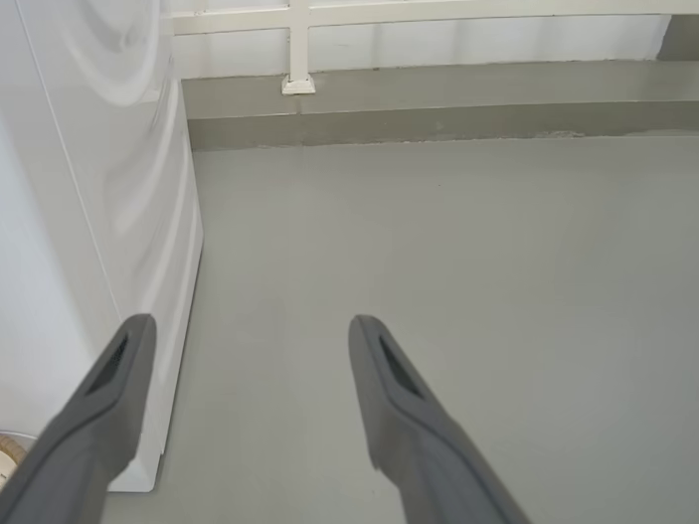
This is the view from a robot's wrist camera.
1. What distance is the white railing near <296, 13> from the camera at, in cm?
83.3 centimeters
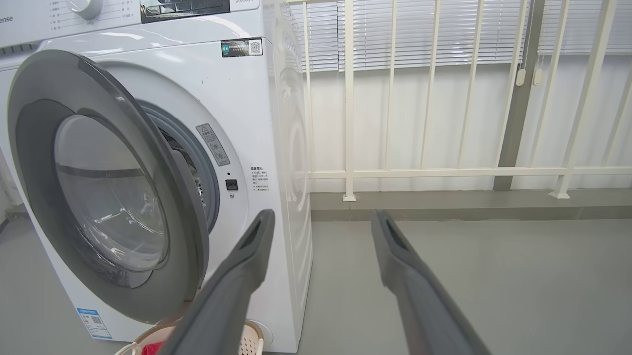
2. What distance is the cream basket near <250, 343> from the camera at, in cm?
50.9 centimeters
